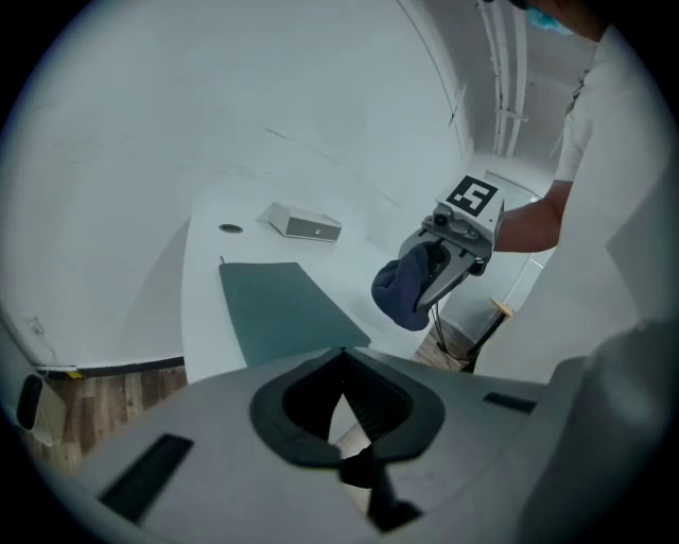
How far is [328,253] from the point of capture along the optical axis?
0.513 meters

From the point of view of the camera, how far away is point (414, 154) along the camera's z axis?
0.966 m

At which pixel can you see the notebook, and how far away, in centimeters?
(282, 308), 20.9 centimeters

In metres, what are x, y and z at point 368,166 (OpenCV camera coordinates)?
(0.146, -0.551, 0.755)

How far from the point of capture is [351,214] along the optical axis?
0.857 m

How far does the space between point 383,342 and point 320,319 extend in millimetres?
109

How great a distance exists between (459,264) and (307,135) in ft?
2.088

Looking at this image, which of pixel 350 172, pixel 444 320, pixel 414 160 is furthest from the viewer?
pixel 444 320

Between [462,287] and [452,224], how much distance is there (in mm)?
3052

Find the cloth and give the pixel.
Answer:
(402, 292)

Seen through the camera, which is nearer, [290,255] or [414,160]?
[290,255]

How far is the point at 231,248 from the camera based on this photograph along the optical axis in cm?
30.8

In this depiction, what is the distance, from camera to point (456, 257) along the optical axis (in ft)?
0.577

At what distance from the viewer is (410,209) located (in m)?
1.316

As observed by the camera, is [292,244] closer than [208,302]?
No

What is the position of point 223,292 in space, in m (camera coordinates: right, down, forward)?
(-0.168, 0.032, 0.197)

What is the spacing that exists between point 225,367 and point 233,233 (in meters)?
0.362

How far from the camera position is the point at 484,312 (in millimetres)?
2184

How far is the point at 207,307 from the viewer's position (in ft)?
0.538
